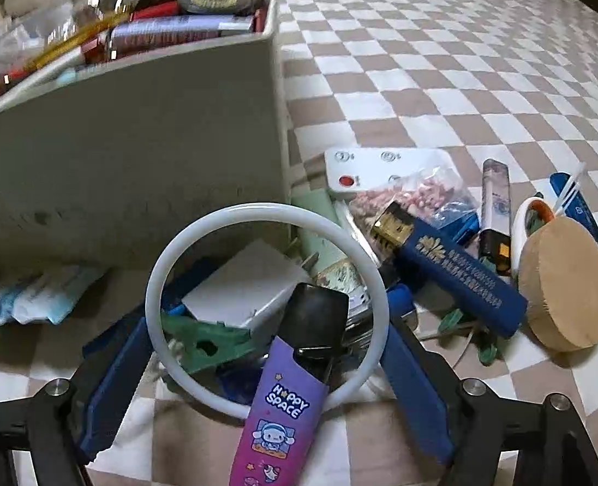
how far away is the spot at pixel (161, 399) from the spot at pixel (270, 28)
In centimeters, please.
approx. 14.6cm

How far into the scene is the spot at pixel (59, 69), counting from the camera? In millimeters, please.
approx. 124mm

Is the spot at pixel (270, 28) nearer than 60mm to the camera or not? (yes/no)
no

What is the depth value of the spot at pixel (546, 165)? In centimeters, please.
approx. 20.3cm

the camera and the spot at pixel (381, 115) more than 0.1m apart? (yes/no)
yes

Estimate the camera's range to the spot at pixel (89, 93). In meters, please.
approx. 0.083m

